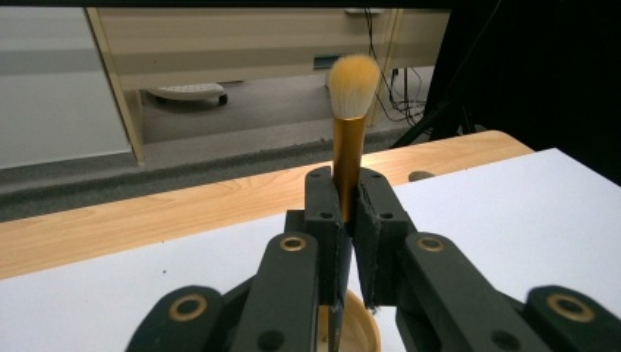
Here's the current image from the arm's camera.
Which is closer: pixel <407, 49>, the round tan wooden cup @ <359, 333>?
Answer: the round tan wooden cup @ <359, 333>
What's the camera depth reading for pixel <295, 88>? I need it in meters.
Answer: 2.02 meters
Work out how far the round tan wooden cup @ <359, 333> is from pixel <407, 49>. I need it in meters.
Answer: 1.57 meters
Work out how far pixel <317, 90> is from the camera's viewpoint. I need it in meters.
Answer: 2.02 meters
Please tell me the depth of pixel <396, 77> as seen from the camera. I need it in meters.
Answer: 1.81 meters
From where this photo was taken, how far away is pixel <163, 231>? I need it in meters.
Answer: 0.35 meters
